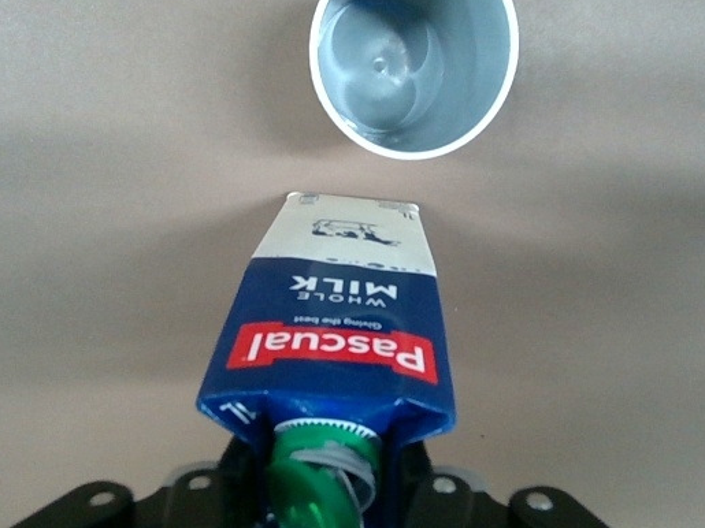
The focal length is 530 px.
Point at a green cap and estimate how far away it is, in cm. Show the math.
Location: (315, 510)
Edge pixels: (269, 494), (359, 508)
Size in the image = √((359 - 269)² + (508 - 494)²) = 91 px
Actual size ≈ 2.3 cm
Distance from the camera = focal length × actual size / size in the image = 530 × 2.3 / 91 = 13.4 cm
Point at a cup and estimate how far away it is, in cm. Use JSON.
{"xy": [412, 45], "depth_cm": 28.6}
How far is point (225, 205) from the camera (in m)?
0.304
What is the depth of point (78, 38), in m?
0.273
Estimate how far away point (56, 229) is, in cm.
29.8
